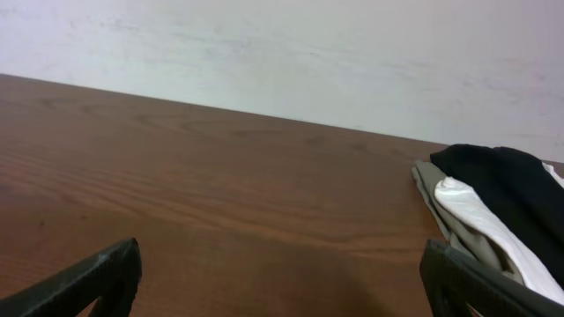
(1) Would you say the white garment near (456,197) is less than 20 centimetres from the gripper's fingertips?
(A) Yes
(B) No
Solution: B
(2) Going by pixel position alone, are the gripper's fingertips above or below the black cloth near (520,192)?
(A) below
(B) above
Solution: A
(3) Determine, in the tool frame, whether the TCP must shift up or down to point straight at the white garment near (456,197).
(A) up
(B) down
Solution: B
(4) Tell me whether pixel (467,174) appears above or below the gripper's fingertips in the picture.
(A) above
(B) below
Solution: A
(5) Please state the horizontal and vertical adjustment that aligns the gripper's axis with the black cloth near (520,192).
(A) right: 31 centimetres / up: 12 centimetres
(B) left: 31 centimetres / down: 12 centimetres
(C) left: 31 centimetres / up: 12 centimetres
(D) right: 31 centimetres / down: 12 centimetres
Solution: D
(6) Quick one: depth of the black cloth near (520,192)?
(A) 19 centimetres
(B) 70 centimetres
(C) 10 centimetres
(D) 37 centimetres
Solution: D
